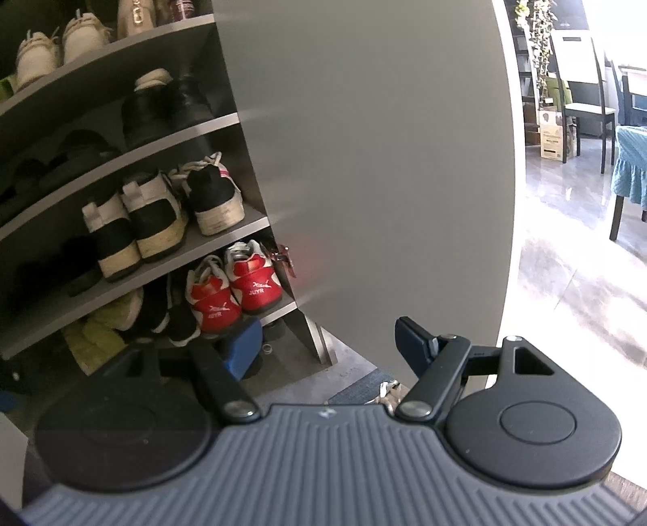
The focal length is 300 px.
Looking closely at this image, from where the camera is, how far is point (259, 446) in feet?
0.15

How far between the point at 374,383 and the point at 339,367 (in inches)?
3.80

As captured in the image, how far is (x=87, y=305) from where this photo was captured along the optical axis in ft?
1.30

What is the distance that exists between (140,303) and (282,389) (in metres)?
0.36

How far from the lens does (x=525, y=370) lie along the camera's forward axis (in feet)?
0.24

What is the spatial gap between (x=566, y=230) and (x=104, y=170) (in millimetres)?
1361

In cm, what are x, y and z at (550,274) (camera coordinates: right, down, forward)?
(66.5, 4.9, 73.9)

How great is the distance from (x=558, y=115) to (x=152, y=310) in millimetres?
2426

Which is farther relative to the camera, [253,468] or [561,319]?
[561,319]

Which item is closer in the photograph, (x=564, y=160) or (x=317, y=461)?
(x=317, y=461)

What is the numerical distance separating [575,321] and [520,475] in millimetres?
802

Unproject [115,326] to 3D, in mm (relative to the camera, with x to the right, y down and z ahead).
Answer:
(-407, 128, 456)

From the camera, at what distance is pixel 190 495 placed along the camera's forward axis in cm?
3.3

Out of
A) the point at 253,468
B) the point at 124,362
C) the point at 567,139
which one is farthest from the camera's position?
the point at 567,139

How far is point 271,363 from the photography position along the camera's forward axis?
2.392ft

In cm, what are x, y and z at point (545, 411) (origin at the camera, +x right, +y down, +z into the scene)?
(4.7, 3.4, 4.8)

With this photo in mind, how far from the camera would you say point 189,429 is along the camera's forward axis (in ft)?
0.16

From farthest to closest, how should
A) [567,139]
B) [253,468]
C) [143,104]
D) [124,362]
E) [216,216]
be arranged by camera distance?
[567,139] → [216,216] → [143,104] → [124,362] → [253,468]

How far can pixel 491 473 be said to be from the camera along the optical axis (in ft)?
0.12

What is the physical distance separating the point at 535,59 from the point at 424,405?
2.53 m

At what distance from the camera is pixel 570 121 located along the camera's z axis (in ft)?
4.66

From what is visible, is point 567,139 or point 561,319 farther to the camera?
point 567,139

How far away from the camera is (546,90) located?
153.7 cm
